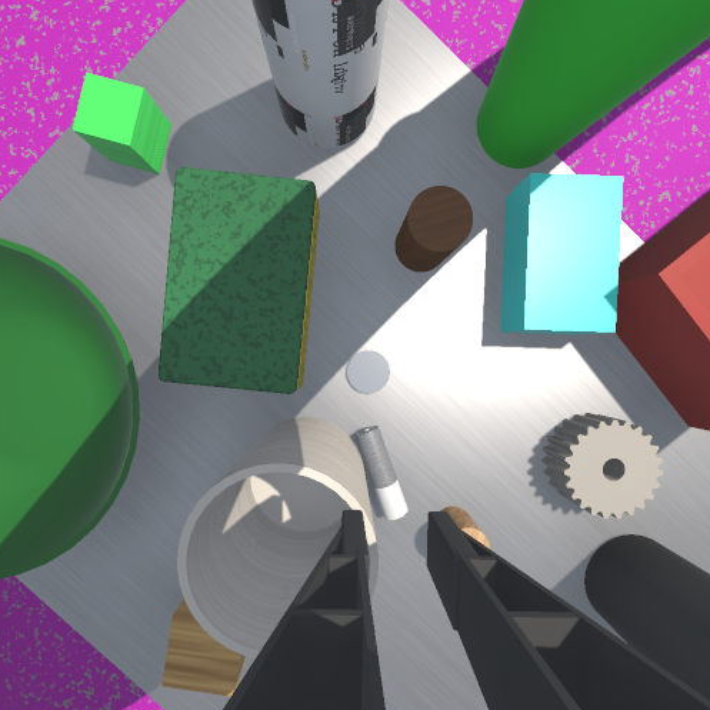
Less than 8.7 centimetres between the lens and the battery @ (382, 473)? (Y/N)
N

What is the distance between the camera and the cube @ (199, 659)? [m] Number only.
0.170

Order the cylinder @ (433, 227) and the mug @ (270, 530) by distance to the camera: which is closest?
cylinder

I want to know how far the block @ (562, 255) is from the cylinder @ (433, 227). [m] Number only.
0.070

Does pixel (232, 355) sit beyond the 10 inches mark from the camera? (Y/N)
N

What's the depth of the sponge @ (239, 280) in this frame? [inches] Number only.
6.8

